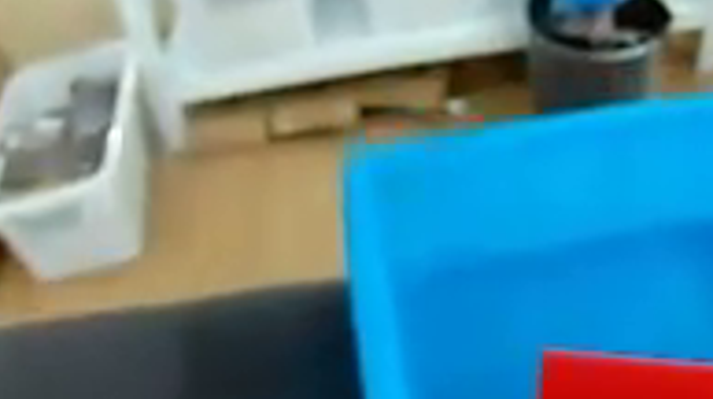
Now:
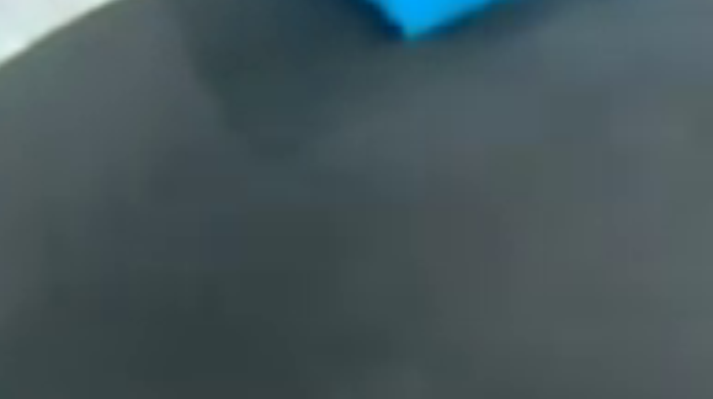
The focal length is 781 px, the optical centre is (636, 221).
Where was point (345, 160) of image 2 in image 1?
out of view
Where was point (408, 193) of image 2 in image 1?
out of view
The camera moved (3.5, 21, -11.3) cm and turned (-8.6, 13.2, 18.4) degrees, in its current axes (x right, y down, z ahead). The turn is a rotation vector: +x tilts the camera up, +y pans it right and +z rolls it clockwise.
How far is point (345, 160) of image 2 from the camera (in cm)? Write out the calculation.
Same point in image 1: out of view, so can't triangulate
Depth by eye ≈ 31.2 cm
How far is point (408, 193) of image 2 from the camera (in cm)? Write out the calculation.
Same point in image 1: out of view, so can't triangulate
Depth by eye ≈ 30.4 cm
